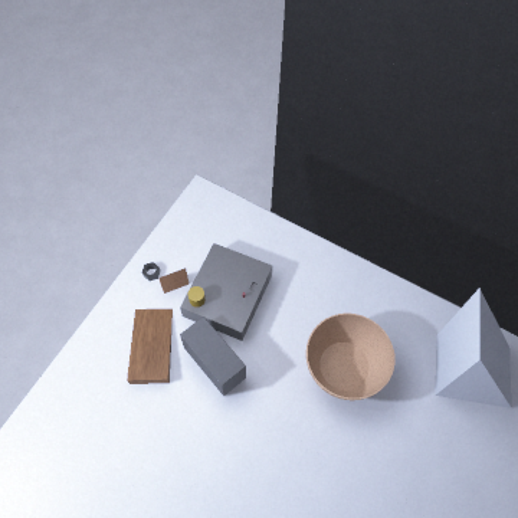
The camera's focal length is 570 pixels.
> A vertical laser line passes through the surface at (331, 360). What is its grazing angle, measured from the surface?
Approx. 90°.
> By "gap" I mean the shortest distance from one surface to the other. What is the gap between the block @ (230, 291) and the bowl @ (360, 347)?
Approx. 9.8 cm.
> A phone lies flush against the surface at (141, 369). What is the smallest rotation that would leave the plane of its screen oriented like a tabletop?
Approx. 11°.
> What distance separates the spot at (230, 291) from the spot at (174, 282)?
Approx. 9.3 cm.
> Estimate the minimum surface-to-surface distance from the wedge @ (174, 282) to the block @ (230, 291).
Approx. 1.4 cm.
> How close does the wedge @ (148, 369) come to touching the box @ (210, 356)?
Approx. 2.0 cm.
